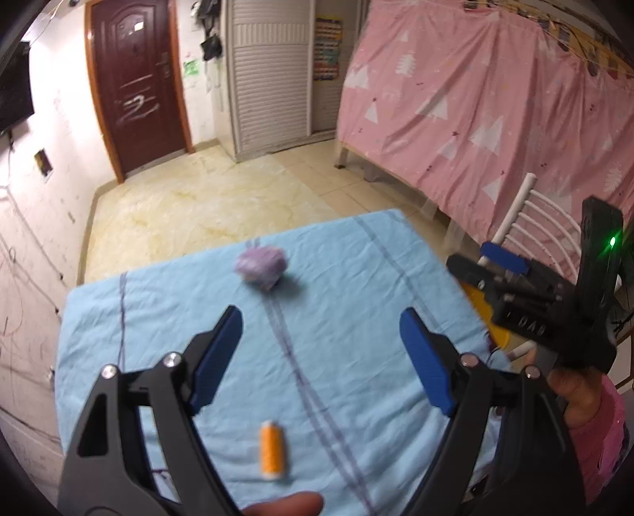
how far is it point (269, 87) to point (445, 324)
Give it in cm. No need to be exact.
207 centimetres
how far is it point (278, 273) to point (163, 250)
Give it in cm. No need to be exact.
136 centimetres
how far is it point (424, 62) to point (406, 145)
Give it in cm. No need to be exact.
56 centimetres
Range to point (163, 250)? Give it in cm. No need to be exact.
127 centimetres
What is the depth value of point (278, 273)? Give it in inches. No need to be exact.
10 inches
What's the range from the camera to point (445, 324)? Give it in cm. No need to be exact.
26 centimetres
